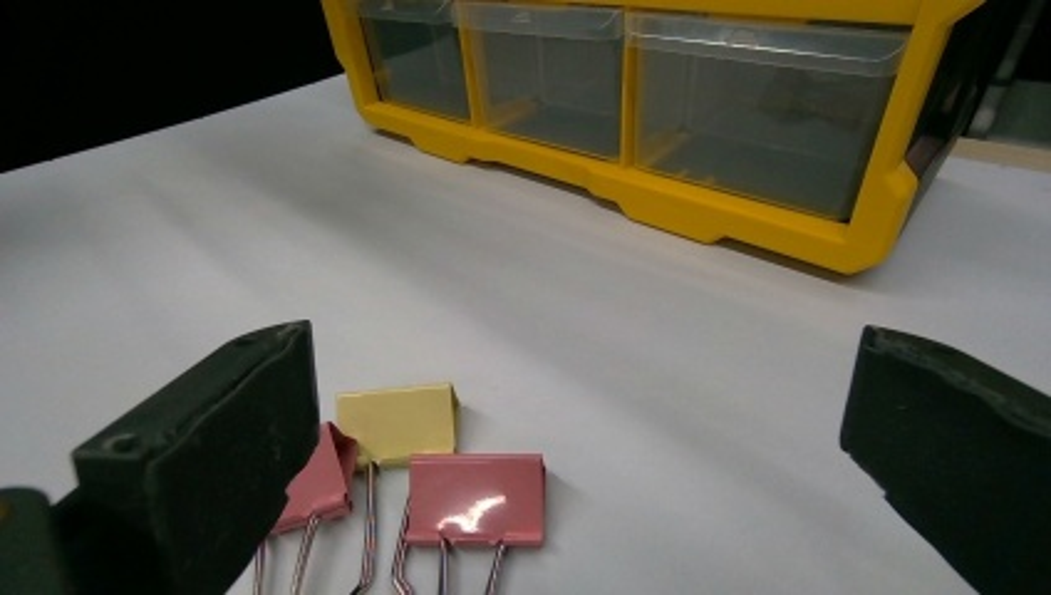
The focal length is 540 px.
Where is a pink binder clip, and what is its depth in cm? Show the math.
Position in the image: (477, 492)
Edges: (405, 524), (544, 524)
Size in the image = 544 − 405 = 139 px
Real size ≈ 4.2 cm
Distance = focal length × real size / size in the image = 540 × 4.2 / 139 = 16.3 cm
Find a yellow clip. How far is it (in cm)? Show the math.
Position in the image: (400, 420)
Edges: (346, 431), (455, 421)
Size in the image = √((455 − 346)² + (431 − 421)²) = 109 px
Real size ≈ 3.8 cm
Distance = focal length × real size / size in the image = 540 × 3.8 / 109 = 18.8 cm
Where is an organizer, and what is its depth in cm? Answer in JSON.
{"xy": [742, 117], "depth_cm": 24.9}
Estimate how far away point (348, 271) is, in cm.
28.9
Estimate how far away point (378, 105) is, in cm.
43.6
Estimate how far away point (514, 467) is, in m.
0.167
